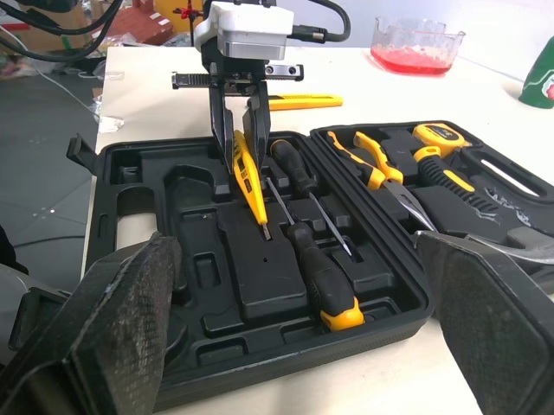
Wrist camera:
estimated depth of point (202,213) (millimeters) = 273
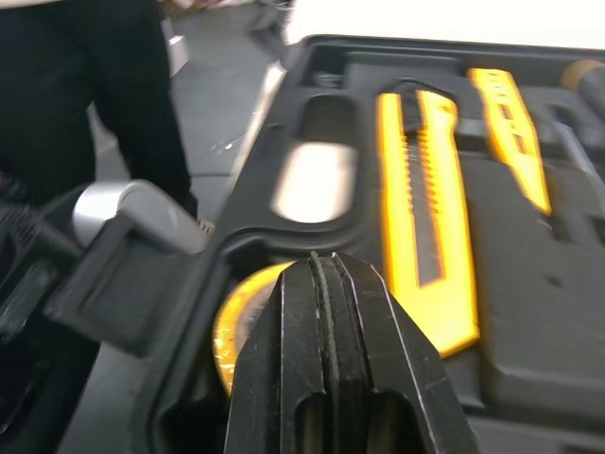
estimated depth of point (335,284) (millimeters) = 75
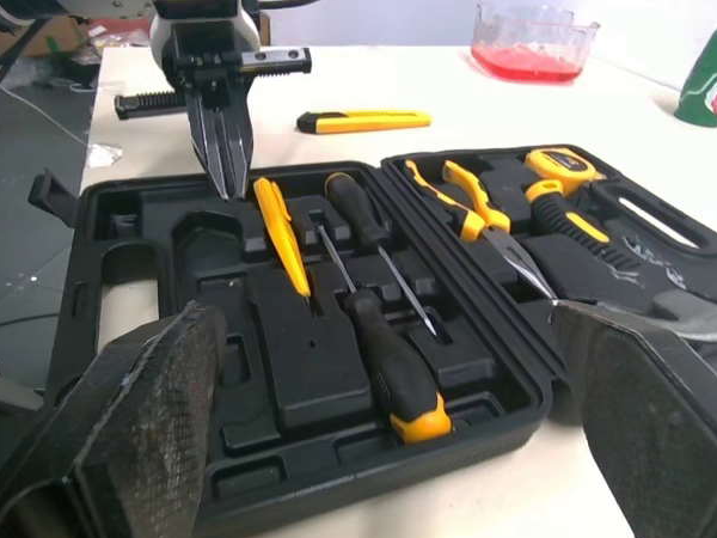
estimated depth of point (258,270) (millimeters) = 258
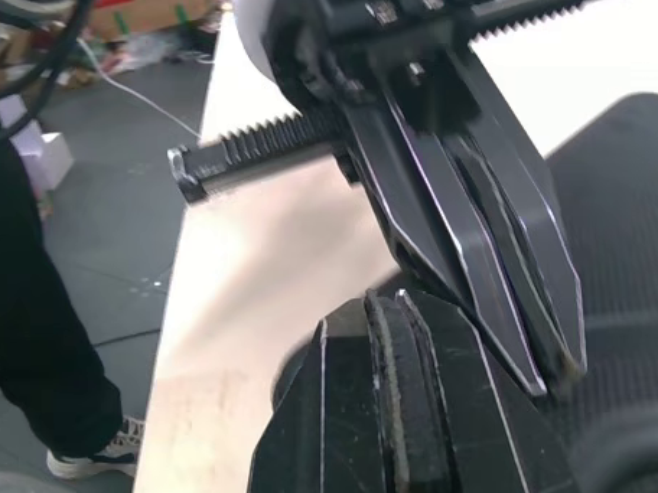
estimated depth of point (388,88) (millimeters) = 133
